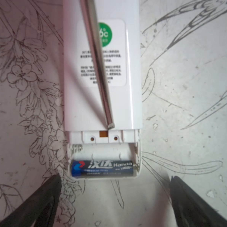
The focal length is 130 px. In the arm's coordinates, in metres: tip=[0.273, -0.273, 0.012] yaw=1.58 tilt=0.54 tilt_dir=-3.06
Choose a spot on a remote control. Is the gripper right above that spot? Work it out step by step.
Remote control: pixel (81, 107)
Going straight down, the gripper lands at: (114, 181)
Error right in the image ≈ -0.021 m
Error up in the image ≈ 0.052 m
Image right, in the arm's axes = (cos(yaw), sin(yaw)) = (cos(1.58), sin(1.58)) = (-0.009, 1.000)
Image up, in the arm's axes = (-sin(yaw), cos(yaw)) = (-1.000, -0.009)
Move = error right × image right + error up × image up = -0.021 × (-0.009, 1.000) + 0.052 × (-1.000, -0.009) = (-0.052, -0.021) m
Target = tip + move = (0.273, -0.273) + (-0.052, -0.021) = (0.221, -0.294) m
Length of the move = √((-0.052)² + (-0.021)²) = 0.056 m
Lined up (within 0.02 m)? 0.056 ≥ 0.02, so no
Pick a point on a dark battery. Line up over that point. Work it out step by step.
Dark battery: pixel (103, 168)
Going straight down, the gripper lands at: (114, 181)
Error right in the image ≈ -0.007 m
Error up in the image ≈ 0.013 m
Image right, in the arm's axes = (cos(yaw), sin(yaw)) = (cos(1.58), sin(1.58)) = (-0.009, 1.000)
Image up, in the arm's axes = (-sin(yaw), cos(yaw)) = (-1.000, -0.009)
Move = error right × image right + error up × image up = -0.007 × (-0.009, 1.000) + 0.013 × (-1.000, -0.009) = (-0.013, -0.007) m
Target = tip + move = (0.273, -0.273) + (-0.013, -0.007) = (0.260, -0.280) m
Length of the move = √((-0.013)² + (-0.007)²) = 0.015 m
Lined up before the move (within 0.02 m)? 0.015 < 0.02, so yes
